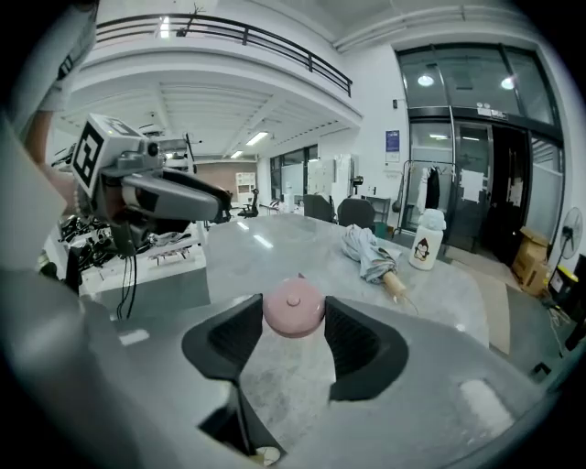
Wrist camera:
Operator: Depth estimate for the tape measure near (293, 314), please. (in m) A rough figure will do.
Robot: 0.1 meters.
Operator: Depth estimate for the spot at pixel (391, 122), please.
A: 0.7 meters B: 1.2 meters C: 0.4 meters D: 2.1 meters
Robot: D: 2.1 meters
Operator: Depth estimate for the spot at pixel (420, 194), please.
A: 1.9 meters B: 1.0 meters C: 0.3 meters D: 0.5 meters
Robot: A: 1.9 meters
Operator: Depth estimate for the spot at pixel (192, 251), please.
A: 2.1 meters B: 1.4 meters C: 1.0 meters
Robot: A: 2.1 meters
Operator: Depth estimate for the spot at pixel (244, 178), please.
A: 3.5 meters B: 5.2 meters
Robot: B: 5.2 meters
Operator: Depth estimate for the spot at pixel (263, 179), please.
A: 5.3 meters B: 3.5 meters
Robot: A: 5.3 meters
Operator: Give the 3D distance separating the spot at pixel (215, 138) and the tape measure near (293, 314).
A: 5.1 meters B: 13.4 meters C: 3.1 meters D: 8.2 meters
Robot: A: 5.1 meters
